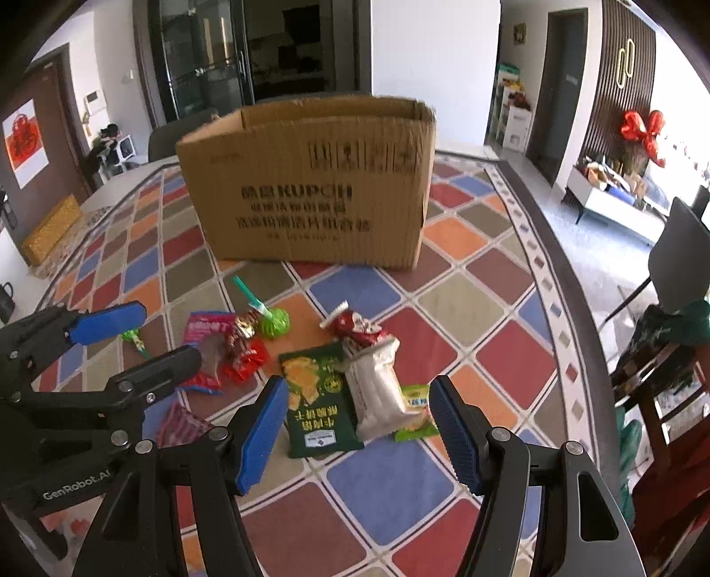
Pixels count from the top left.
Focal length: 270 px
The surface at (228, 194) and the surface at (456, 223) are 271 mm apart.
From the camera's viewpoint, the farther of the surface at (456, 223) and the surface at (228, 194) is the surface at (456, 223).
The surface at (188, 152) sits 181 mm from the camera.
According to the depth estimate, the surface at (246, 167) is 195 mm from the camera.
